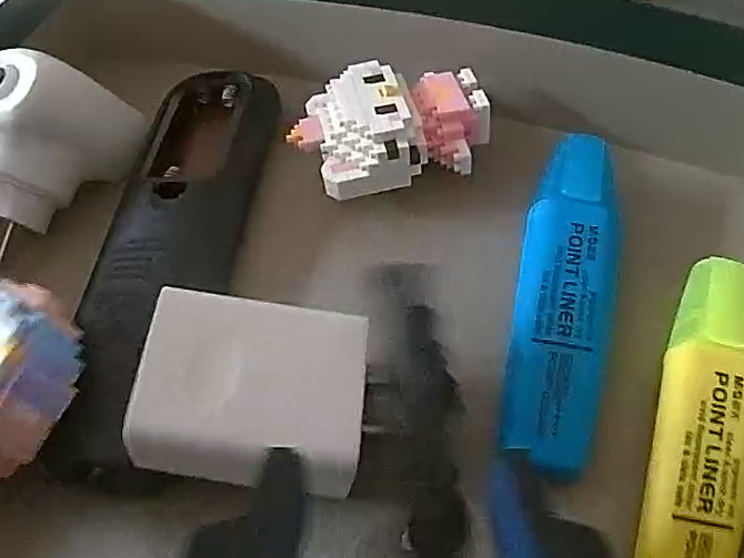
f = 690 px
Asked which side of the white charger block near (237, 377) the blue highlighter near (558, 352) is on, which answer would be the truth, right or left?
right

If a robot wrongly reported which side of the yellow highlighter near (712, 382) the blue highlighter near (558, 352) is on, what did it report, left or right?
right

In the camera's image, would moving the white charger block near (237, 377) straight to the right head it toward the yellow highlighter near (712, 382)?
yes

